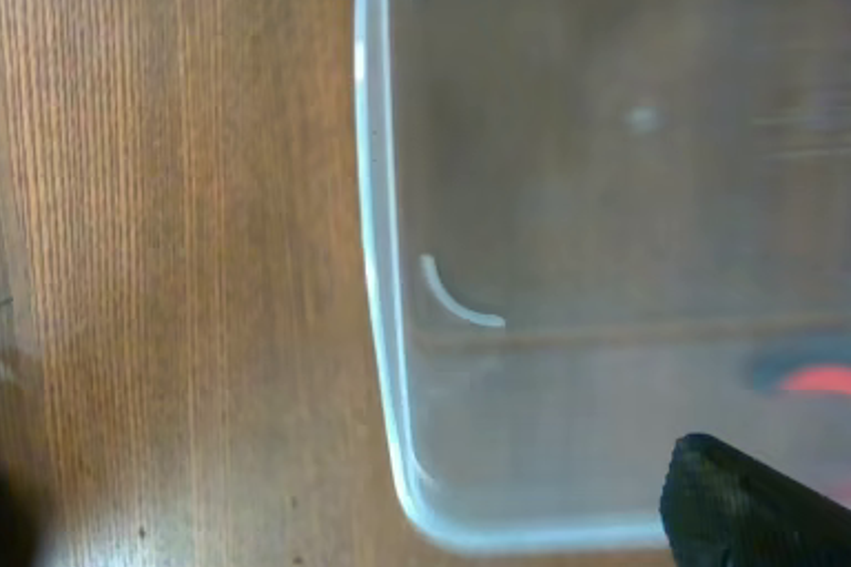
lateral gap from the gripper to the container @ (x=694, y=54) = right: 125 mm
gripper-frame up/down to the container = up: 16 mm
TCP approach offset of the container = 176 mm
